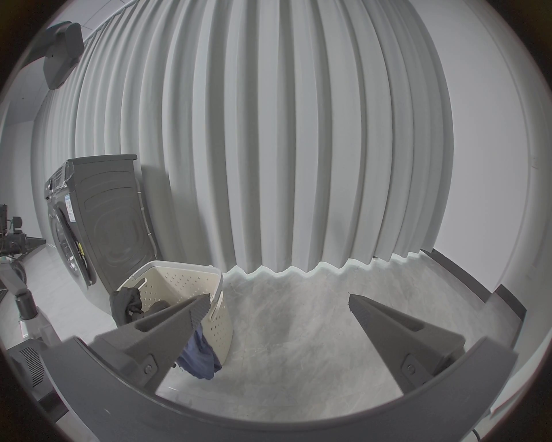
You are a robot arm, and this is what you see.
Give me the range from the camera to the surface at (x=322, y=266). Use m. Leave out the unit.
1.041
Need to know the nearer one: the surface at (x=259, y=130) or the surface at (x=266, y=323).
surface at (x=266, y=323)
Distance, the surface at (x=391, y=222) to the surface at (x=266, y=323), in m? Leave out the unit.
1.016
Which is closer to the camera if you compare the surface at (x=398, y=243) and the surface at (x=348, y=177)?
surface at (x=348, y=177)
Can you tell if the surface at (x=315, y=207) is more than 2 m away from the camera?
no
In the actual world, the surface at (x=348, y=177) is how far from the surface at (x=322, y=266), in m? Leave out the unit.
0.637
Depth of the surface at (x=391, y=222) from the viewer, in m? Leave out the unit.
0.891
